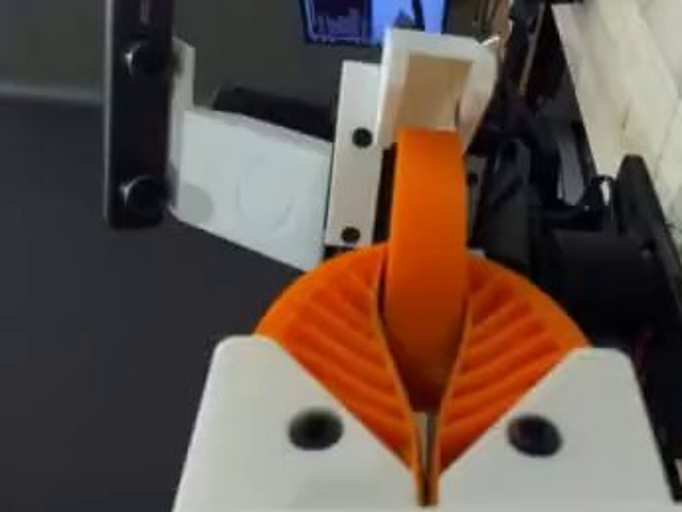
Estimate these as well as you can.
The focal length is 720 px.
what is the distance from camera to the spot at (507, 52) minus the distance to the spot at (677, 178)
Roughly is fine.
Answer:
1.2 metres
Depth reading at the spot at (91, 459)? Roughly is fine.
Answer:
2.1 metres
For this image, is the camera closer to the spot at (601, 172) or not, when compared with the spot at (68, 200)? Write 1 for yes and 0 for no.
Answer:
1
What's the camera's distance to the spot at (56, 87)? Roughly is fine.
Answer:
3.2 metres
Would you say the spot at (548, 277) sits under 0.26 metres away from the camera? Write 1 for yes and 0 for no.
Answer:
0
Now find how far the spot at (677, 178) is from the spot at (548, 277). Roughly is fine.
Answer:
0.1 metres
